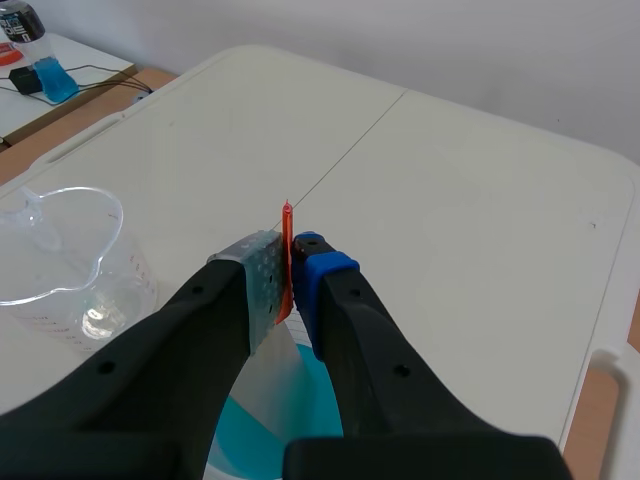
Pixel (x=16, y=174) is how far from the camera? No need to be exact. Spell it out.
seventy-four centimetres
What's the as-the-crow-flies distance from pixel (x=16, y=174) to pixel (x=88, y=130)? No need to be exact. Spell it out.
forty-one centimetres
Give me the depth of pixel (x=459, y=324). No need to be exact. Spell it out.
twenty-nine centimetres
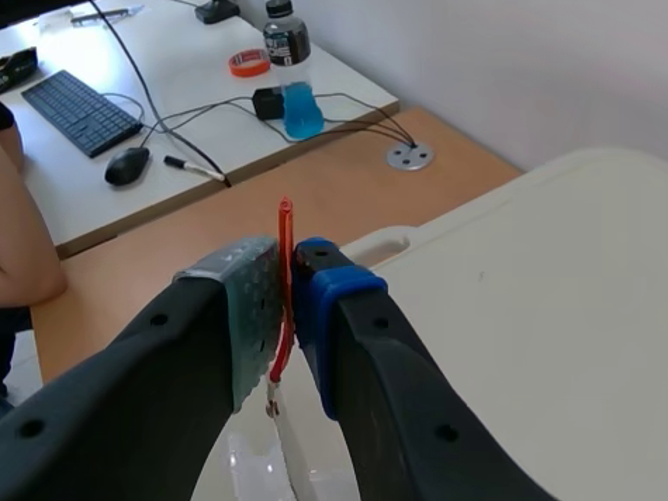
Pixel (x=343, y=14) is how far from the camera? No need to be exact. Spell it out.
one hundred seven centimetres
What's the as-the-crow-flies distance from the thin orange handle at (x=284, y=249) to pixel (x=391, y=97)? No need to be exact. Spell it out.
ninety-two centimetres
Give me the depth of the dark-capped bottle at (x=287, y=38). No need to be exact. Spell it out.
eighty-three centimetres
